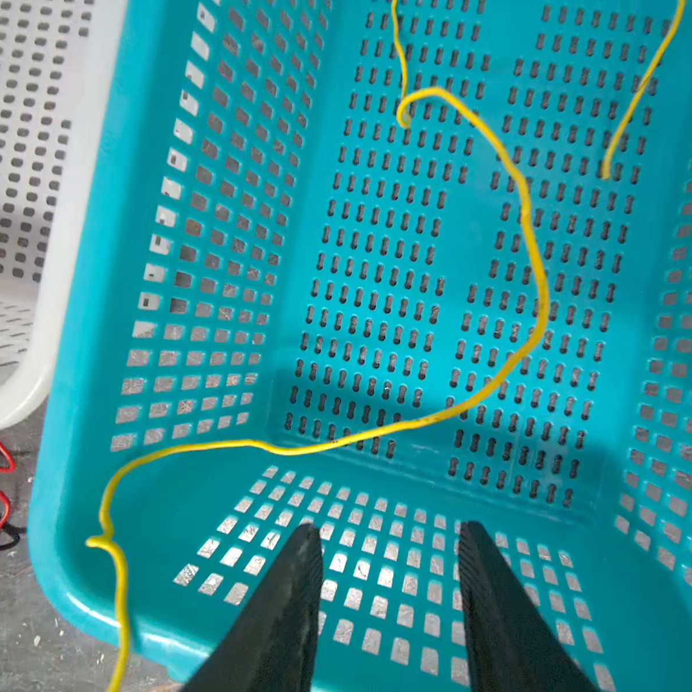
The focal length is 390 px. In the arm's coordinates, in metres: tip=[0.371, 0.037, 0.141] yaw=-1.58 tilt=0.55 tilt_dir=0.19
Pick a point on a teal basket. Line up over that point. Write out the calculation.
Teal basket: at (78, 431)
Going straight down, the gripper lands at: (419, 445)
Error right in the image ≈ -0.115 m
Error up in the image ≈ 0.020 m
Image right, in the arm's axes = (cos(yaw), sin(yaw)) = (cos(-1.58), sin(-1.58)) = (-0.009, -1.000)
Image up, in the arm's axes = (-sin(yaw), cos(yaw)) = (1.000, -0.009)
Move = error right * image right + error up * image up = -0.115 * (-0.009, -1.000) + 0.020 * (1.000, -0.009) = (0.021, 0.115) m
Goal = tip + move = (0.371, 0.037) + (0.021, 0.115) = (0.392, 0.152) m
Distance to move = sqrt(0.021^2 + 0.115^2) = 0.117 m
Lined up to begin with (within 0.02 m)? 0.117 >= 0.02, so no
